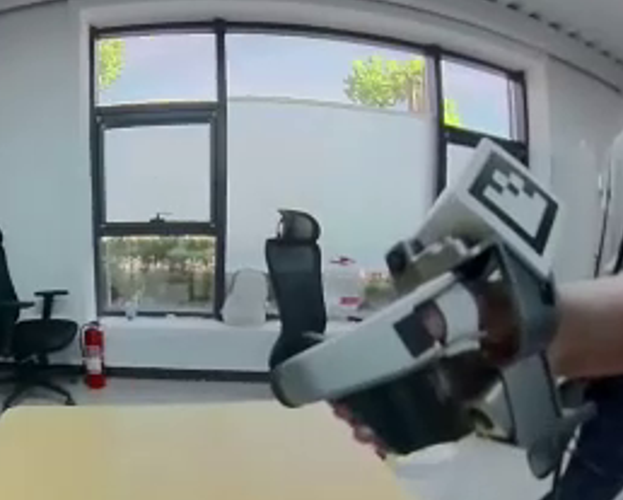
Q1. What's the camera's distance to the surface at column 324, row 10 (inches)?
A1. Around 99.9 inches.

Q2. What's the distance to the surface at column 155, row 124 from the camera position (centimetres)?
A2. Around 244.3 centimetres.

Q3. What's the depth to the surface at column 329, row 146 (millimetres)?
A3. Around 2817 millimetres.

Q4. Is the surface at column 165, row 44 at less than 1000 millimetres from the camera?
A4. Nope.

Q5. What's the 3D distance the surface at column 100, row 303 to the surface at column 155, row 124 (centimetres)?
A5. Around 139.4 centimetres.

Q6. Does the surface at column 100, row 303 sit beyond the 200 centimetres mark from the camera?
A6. Yep.

